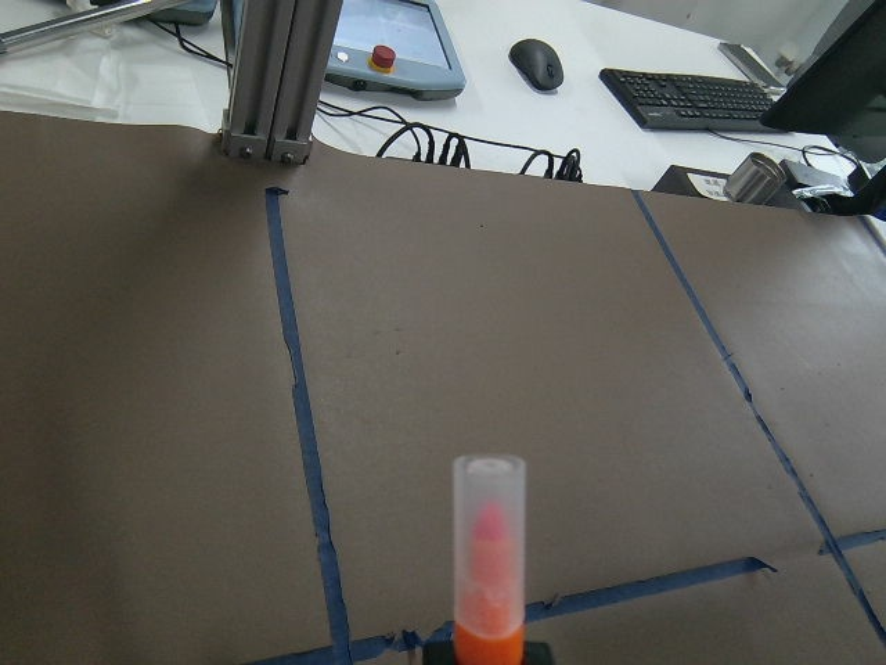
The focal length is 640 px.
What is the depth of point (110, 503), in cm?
33.5
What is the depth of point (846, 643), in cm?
45.1
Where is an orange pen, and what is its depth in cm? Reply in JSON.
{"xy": [490, 484], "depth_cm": 15.0}
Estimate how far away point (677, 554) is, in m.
0.445
